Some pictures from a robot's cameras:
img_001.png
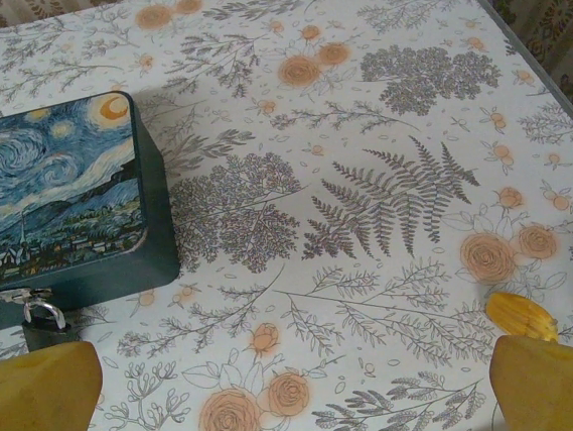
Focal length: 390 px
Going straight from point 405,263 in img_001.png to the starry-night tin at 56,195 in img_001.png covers 9.6 inches.
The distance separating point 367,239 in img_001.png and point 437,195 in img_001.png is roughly 2.8 inches.
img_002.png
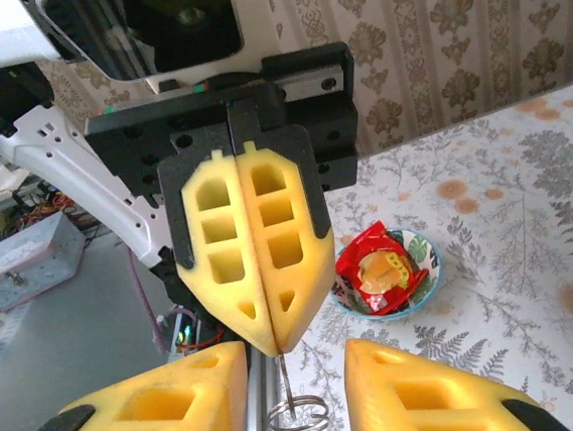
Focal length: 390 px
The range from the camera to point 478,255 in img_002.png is 18.0 inches.
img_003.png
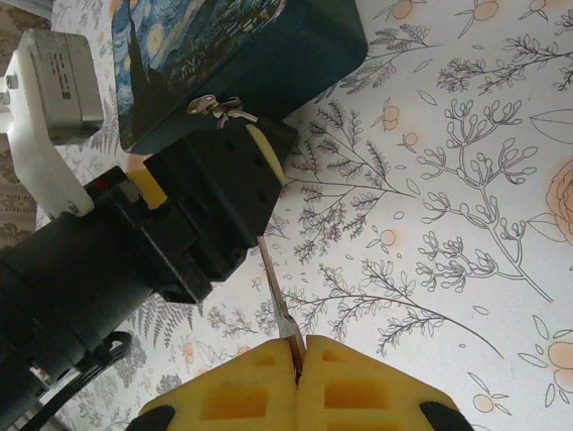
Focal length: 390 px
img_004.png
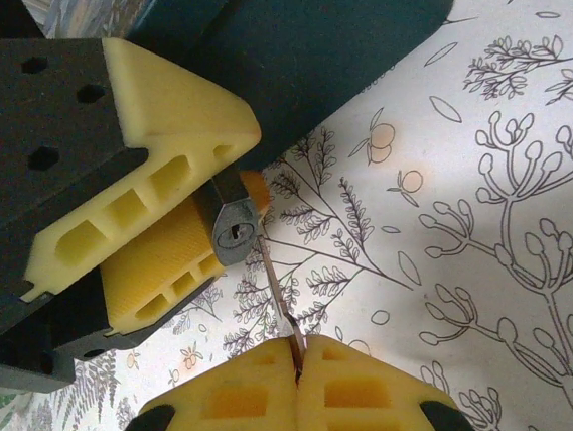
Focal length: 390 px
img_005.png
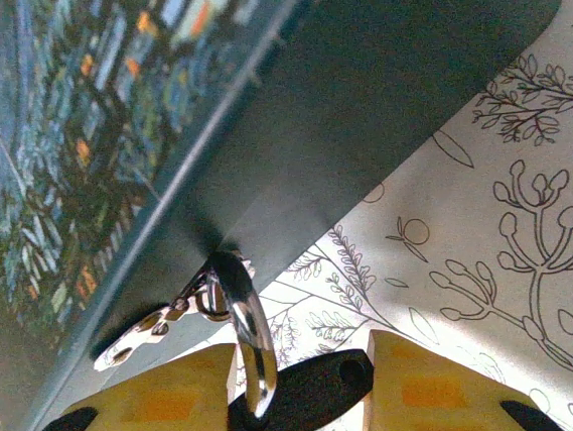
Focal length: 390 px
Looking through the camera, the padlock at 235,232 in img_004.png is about 4.2 inches away.
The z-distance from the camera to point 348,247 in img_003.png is 9.2 inches.
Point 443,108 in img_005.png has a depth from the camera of 3.2 inches.
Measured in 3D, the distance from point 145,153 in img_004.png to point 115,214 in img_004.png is 0.6 inches.
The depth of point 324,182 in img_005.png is 3.1 inches.
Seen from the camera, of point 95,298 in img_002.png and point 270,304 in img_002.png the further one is point 95,298 in img_002.png.
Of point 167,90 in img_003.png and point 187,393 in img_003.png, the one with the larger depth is point 167,90 in img_003.png.
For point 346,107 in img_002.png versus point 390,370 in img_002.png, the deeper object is point 346,107 in img_002.png.
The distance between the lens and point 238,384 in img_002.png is 3.2 inches.
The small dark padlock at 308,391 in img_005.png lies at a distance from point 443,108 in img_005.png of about 2.5 inches.
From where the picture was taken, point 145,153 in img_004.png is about 3.1 inches away.
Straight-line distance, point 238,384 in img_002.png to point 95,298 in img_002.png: 27.5 inches.
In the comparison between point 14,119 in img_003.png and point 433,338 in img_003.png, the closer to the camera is point 14,119 in img_003.png.
